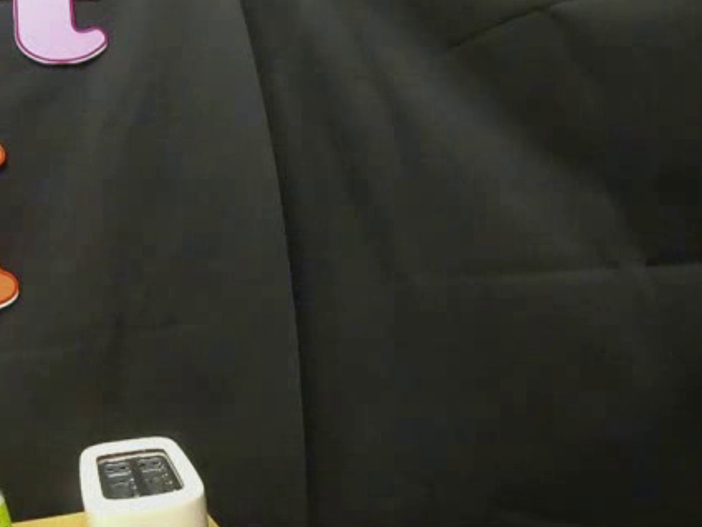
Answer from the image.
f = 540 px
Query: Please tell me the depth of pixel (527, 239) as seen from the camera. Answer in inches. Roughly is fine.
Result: 28 in
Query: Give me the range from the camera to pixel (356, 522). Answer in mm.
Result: 919 mm
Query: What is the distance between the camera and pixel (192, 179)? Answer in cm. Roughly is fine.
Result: 89 cm
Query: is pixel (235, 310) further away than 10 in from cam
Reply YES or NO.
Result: YES
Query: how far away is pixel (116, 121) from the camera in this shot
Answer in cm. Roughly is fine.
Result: 84 cm
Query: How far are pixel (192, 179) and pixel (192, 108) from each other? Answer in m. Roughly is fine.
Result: 0.16 m
